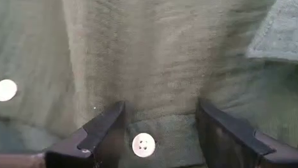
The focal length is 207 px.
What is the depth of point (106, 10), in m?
0.10
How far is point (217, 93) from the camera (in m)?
0.10
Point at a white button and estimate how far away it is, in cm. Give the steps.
Pixel: (142, 145)
Edges: (143, 133), (143, 157)
Span in pixels = 157 - 133 = 24 px
Actual span ~ 1.1 cm
Distance from the camera = focal length * actual span / span in pixels = 207 * 1.1 / 24 = 9.5 cm
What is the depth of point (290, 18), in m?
0.09
